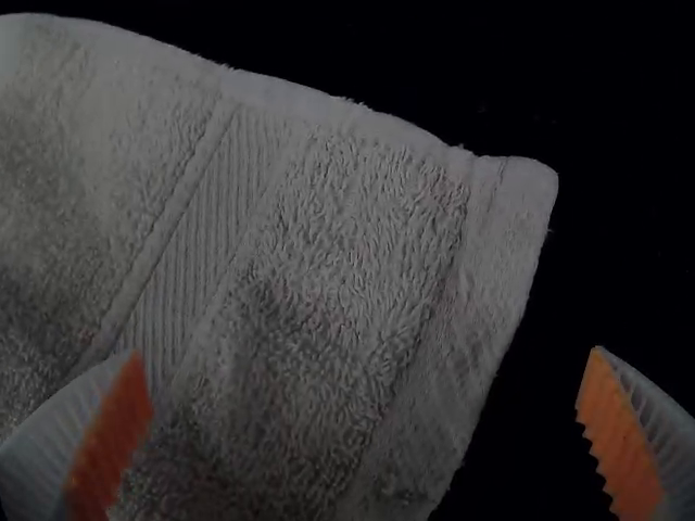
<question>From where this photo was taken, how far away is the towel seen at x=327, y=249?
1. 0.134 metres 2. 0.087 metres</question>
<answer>1</answer>
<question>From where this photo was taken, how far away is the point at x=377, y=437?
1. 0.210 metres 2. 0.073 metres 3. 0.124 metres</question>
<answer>3</answer>
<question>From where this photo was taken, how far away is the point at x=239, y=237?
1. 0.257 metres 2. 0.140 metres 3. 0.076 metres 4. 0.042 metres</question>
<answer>2</answer>
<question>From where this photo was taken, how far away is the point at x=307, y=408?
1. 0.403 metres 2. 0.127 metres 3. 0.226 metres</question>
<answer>2</answer>
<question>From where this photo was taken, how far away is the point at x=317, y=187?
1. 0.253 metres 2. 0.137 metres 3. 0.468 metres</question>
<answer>2</answer>
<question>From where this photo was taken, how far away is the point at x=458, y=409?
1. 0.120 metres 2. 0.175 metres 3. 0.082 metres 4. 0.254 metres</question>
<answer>1</answer>
